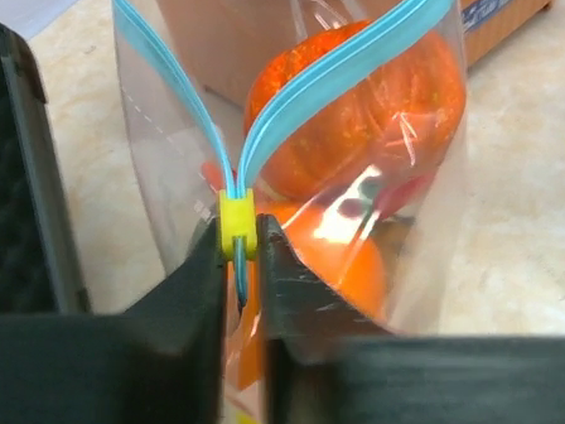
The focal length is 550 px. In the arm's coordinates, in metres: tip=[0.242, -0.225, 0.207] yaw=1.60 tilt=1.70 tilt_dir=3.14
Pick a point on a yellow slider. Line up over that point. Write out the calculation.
Yellow slider: at (236, 221)
Where the gripper would land: (244, 228)
Error right in the picture: about 0.002 m
Error up in the picture: about -0.013 m
Picture right, in the arm's axes = (cos(yaw), sin(yaw)) = (cos(1.60), sin(1.60)) = (-0.029, 1.000)
Picture up, in the arm's axes = (-sin(yaw), cos(yaw)) = (-1.000, -0.029)
Move = error right * picture right + error up * picture up = 0.002 * (-0.029, 1.000) + (-0.013) * (-1.000, -0.029) = (0.013, 0.002) m
Goal = tip + move = (0.242, -0.225) + (0.013, 0.002) = (0.255, -0.223) m
Distance to move = sqrt(0.013^2 + 0.002^2) = 0.013 m
Lined up to begin with (within 0.02 m)? 0.013 < 0.02, so yes
